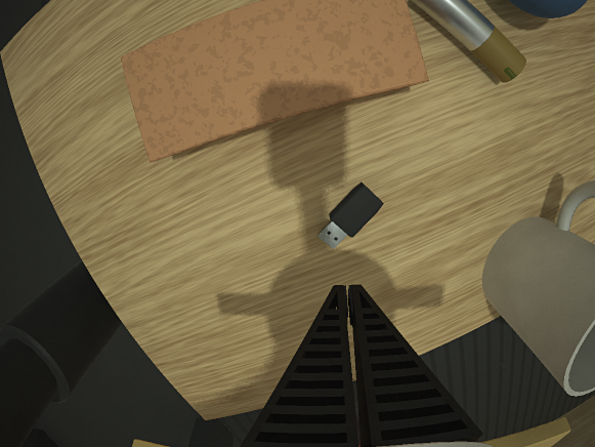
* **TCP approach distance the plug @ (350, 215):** 4.7 centimeters
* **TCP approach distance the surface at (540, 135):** 7.4 centimeters
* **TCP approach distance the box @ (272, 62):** 4.2 centimeters
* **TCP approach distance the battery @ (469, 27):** 6.6 centimeters
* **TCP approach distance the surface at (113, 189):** 5.4 centimeters
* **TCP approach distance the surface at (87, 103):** 6.7 centimeters
